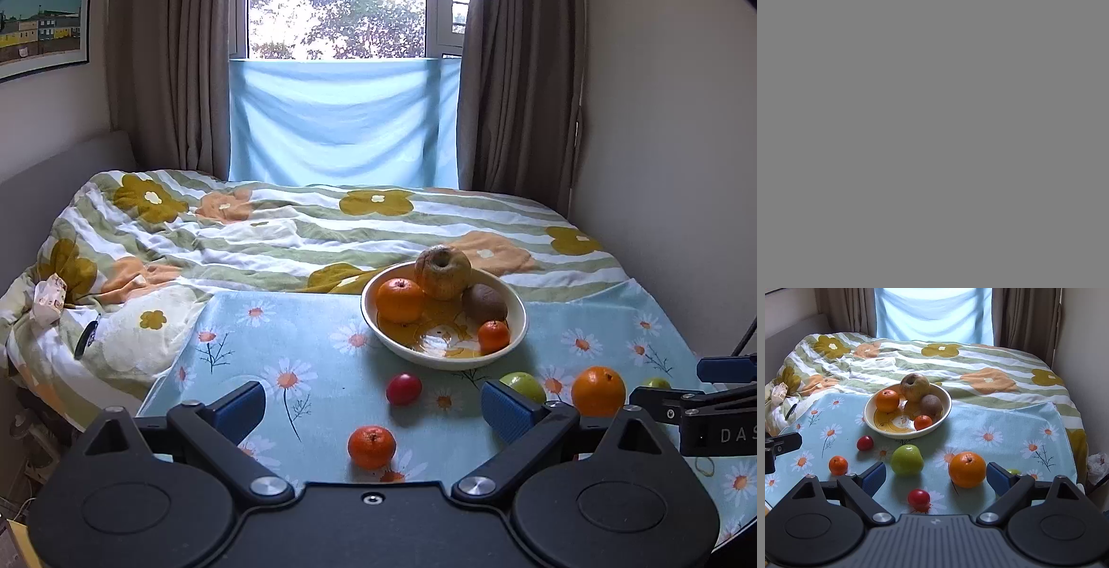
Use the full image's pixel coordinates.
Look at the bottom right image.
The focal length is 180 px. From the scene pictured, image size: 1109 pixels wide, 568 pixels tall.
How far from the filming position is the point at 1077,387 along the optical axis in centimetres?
85.8

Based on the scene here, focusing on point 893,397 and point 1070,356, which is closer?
point 893,397

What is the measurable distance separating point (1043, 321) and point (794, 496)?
161.7 cm

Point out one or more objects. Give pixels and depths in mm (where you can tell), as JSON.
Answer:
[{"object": "yellow-brown apple", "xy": [915, 387], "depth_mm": 400}, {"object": "green apple", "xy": [907, 459], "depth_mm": 276}, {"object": "small tangerine", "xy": [923, 421], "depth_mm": 352}, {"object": "small green fruit", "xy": [1013, 472]}, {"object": "kiwi", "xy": [931, 404], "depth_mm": 384}, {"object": "light blue daisy cloth", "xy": [1006, 428], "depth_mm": 381}]

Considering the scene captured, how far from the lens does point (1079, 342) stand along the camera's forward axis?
30.36 inches

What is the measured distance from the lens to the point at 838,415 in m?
0.428

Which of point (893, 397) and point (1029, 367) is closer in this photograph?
point (893, 397)

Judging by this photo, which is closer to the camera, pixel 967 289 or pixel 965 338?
pixel 967 289

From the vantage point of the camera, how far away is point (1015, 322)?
3.875 feet

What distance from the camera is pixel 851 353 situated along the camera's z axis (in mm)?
1209

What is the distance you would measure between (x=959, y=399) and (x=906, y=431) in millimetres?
439

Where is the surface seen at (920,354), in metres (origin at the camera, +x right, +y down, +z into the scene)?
(-0.111, -0.478, 1.121)

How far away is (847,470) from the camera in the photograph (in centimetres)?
31.0

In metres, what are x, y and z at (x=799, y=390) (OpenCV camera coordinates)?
(-0.845, -0.220, 0.870)

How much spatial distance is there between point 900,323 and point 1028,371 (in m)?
1.237

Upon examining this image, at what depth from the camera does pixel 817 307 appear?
4.030 ft

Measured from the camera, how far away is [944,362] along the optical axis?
1028 millimetres

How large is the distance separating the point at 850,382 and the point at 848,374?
0.415ft
